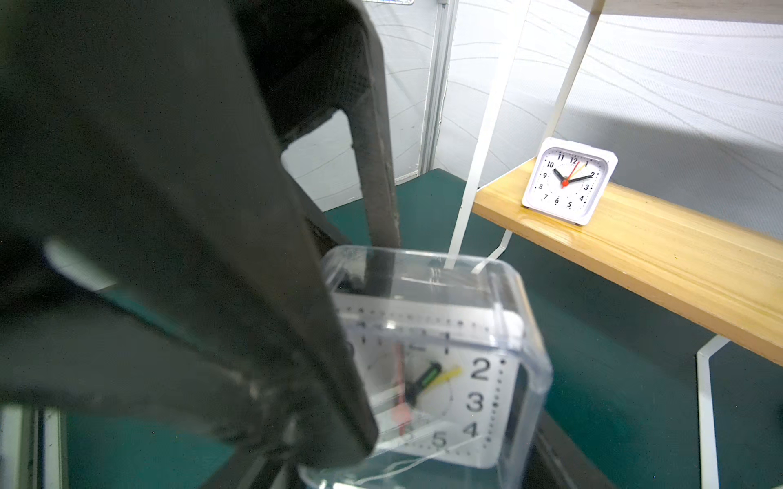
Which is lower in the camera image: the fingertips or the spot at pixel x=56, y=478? the spot at pixel x=56, y=478
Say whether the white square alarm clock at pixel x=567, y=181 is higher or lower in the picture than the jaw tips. higher
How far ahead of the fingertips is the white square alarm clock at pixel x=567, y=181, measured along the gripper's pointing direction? 17.6 cm
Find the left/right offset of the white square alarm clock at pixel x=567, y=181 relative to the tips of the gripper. right 14.5 cm
